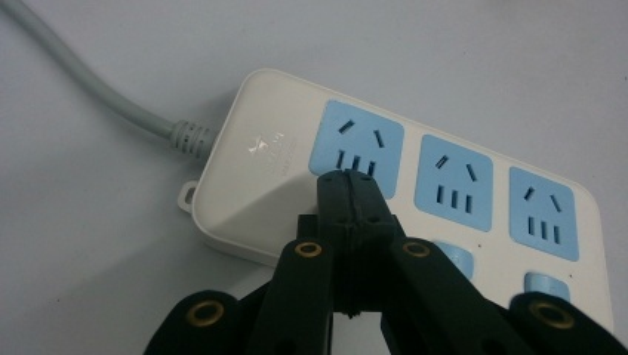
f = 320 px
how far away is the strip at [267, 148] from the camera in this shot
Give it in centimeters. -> 11 centimetres.
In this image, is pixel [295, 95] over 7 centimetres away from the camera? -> Yes.
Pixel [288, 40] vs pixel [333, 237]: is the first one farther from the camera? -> Yes.
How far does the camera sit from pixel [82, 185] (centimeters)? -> 12 centimetres.
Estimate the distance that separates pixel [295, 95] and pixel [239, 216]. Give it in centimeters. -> 5 centimetres.
